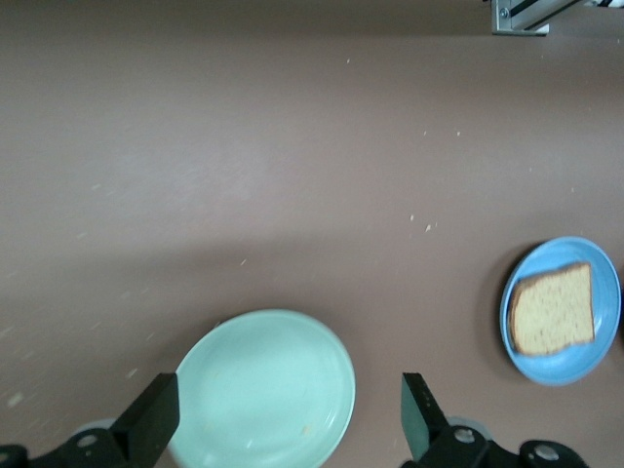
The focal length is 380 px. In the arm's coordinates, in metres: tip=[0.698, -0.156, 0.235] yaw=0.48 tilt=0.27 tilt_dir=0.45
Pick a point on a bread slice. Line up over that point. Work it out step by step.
Bread slice: at (551, 314)
Going straight down, the gripper lands at: (243, 277)
Error right in the image ≈ 0.384 m
Error up in the image ≈ -0.072 m
Image right, in the arm's axes = (cos(yaw), sin(yaw)) = (cos(0.48), sin(0.48)) = (0.887, 0.462)
Image up, in the arm's axes = (-sin(yaw), cos(yaw)) = (-0.462, 0.887)
Move = error right × image right + error up × image up = 0.384 × (0.887, 0.462) + (-0.072) × (-0.462, 0.887) = (0.374, 0.114) m
New position = tip + move = (0.698, -0.156) + (0.374, 0.114) = (1.072, -0.042) m
Length of the move = √(0.374² + 0.114²) = 0.391 m
Lined up already (within 0.02 m)? 0.391 ≥ 0.02, so no
